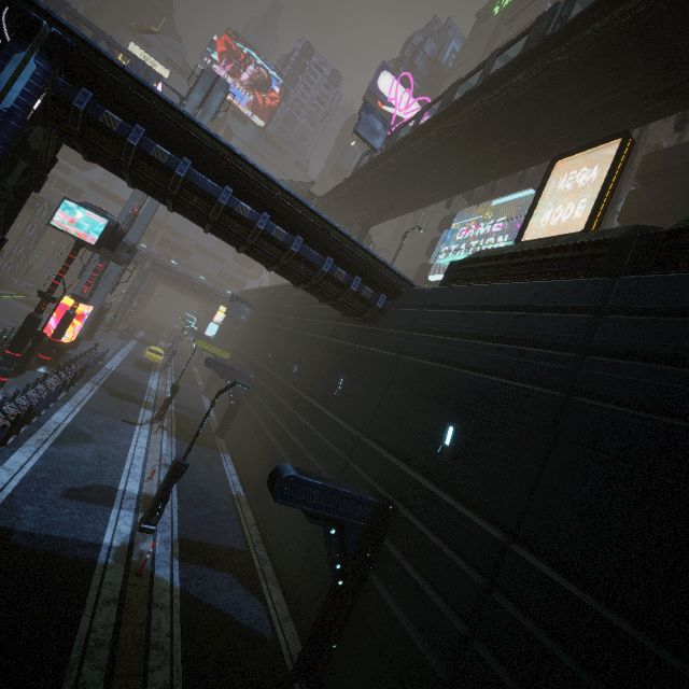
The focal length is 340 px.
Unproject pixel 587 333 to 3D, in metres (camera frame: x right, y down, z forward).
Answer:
(5.22, -0.24, 7.41)

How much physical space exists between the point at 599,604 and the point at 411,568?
3941 millimetres

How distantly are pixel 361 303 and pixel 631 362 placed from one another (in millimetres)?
8947

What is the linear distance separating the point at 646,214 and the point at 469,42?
2725 inches

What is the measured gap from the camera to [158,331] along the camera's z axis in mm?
76750

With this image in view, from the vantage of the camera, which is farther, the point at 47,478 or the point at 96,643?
the point at 47,478

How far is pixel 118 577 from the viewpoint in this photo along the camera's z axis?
9258mm

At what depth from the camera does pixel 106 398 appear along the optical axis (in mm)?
21438

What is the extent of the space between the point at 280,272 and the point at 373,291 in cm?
380

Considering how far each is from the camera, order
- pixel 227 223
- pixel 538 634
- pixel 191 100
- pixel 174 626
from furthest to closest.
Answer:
pixel 191 100 > pixel 227 223 > pixel 174 626 > pixel 538 634

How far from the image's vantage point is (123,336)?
145 ft

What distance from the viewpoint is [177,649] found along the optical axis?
26.5 ft

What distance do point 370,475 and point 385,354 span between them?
437 cm

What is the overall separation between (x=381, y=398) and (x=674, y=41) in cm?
1632

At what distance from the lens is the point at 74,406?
1823cm

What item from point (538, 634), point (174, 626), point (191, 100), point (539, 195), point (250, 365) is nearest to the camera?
point (538, 634)

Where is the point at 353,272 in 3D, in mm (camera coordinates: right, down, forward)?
(355, -2779, 13375)

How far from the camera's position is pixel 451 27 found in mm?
78625

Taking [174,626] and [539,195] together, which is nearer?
[174,626]

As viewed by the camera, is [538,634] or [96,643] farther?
[96,643]

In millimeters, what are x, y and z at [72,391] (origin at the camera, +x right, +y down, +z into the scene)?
(-15843, 2729, 20078)

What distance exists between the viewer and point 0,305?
36.3 meters

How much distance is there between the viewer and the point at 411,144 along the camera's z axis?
76.0 feet
